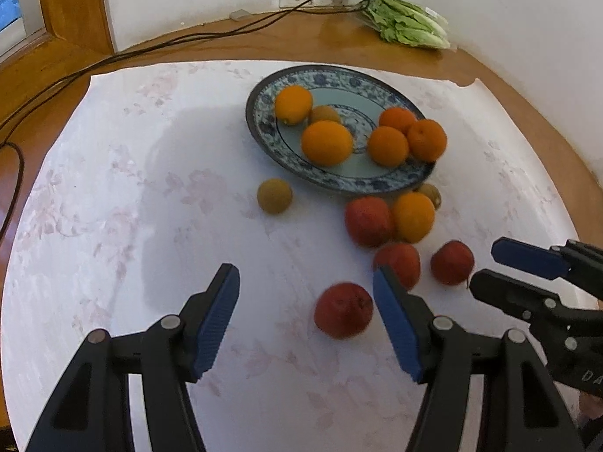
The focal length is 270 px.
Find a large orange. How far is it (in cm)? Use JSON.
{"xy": [426, 135], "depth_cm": 19.7}
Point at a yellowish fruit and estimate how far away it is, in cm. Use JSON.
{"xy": [326, 141], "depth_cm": 18.5}
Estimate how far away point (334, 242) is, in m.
0.176
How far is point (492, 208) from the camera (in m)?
0.219
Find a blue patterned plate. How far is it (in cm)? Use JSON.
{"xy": [358, 95], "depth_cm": 27.0}
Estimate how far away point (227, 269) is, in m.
0.107
